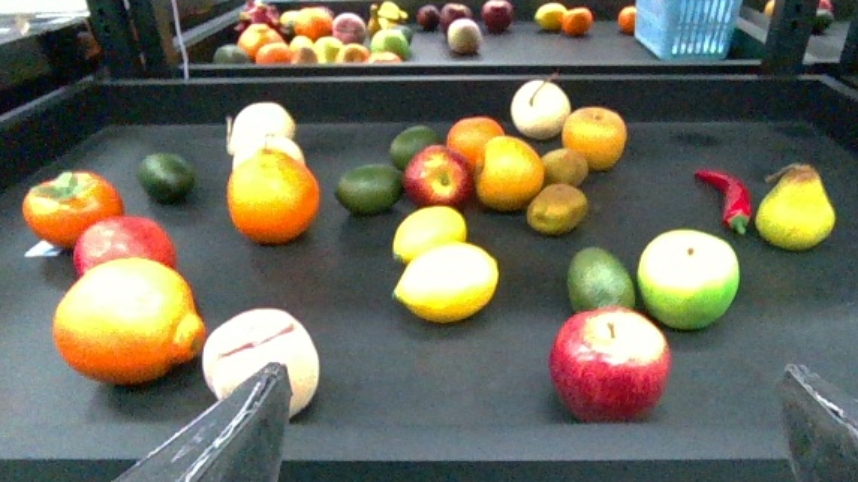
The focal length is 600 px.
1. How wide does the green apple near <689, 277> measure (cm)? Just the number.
8.6
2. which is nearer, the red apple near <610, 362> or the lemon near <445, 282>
red apple
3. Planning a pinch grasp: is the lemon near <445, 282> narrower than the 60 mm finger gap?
No.
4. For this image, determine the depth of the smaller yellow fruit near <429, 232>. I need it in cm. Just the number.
59.5
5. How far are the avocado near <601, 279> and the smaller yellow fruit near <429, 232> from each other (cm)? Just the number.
17.8
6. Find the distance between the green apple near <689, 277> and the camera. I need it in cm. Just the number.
49.9
